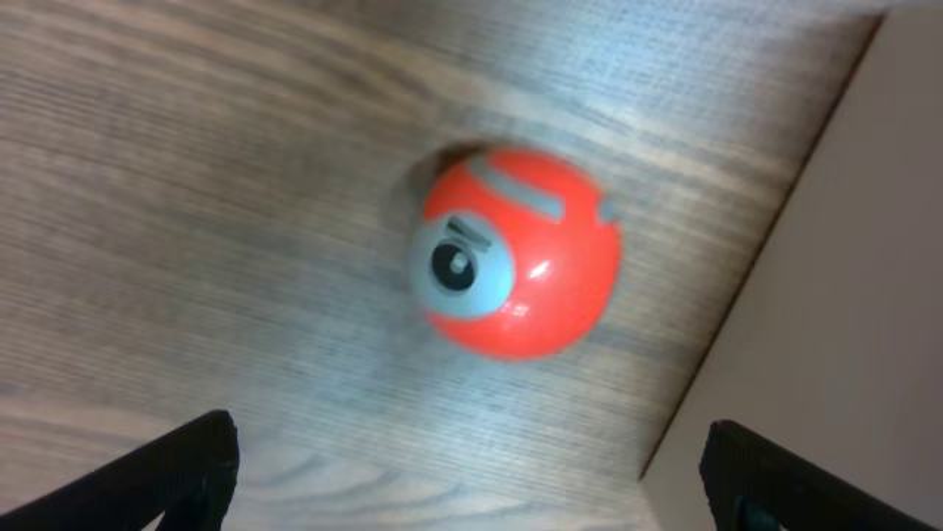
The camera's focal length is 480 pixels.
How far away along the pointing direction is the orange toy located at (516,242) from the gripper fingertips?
The forward offset of the orange toy located at (516,242) from the gripper's fingertips along the gripper's axis is 1.2 in.
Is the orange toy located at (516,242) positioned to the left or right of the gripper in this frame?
Measured against the claw, the orange toy located at (516,242) lies right.
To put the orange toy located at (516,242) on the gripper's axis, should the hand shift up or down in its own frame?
To aim directly at the orange toy located at (516,242), the end effector must shift, in its own frame, up.
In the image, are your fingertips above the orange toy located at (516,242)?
No.
